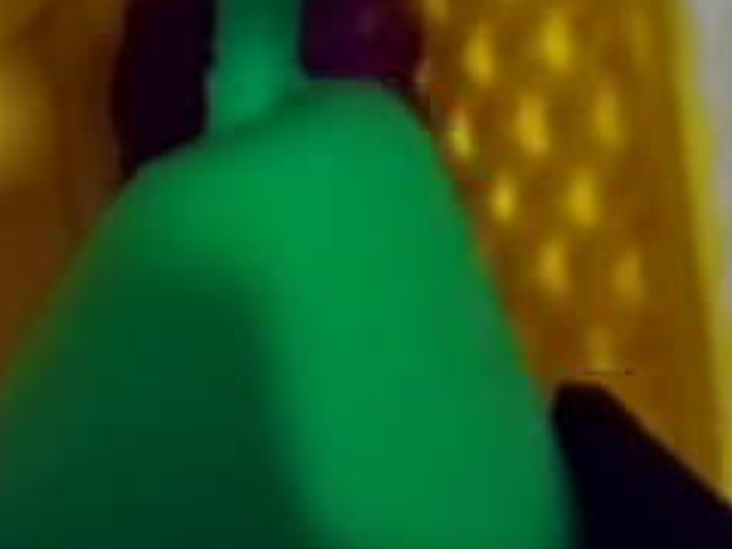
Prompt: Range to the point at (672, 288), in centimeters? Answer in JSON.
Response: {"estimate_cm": 18.9}

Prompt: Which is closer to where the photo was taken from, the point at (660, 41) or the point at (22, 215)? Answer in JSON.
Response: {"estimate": "point at (660, 41)"}

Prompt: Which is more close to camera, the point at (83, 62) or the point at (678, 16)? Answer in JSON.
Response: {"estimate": "point at (678, 16)"}

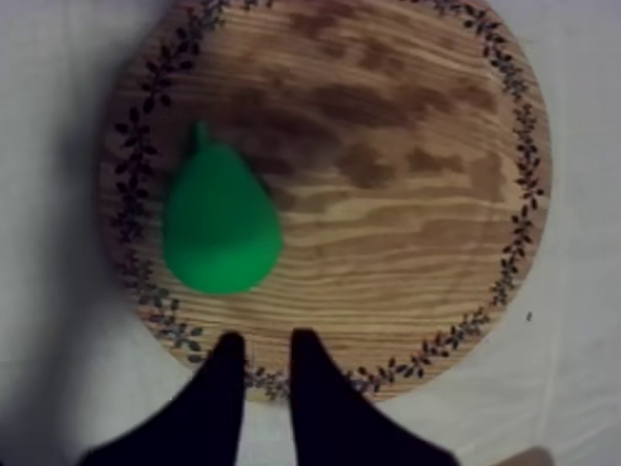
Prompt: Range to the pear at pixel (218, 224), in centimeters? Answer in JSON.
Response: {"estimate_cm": 23.5}

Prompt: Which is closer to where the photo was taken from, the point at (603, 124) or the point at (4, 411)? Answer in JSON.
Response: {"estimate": "point at (4, 411)"}

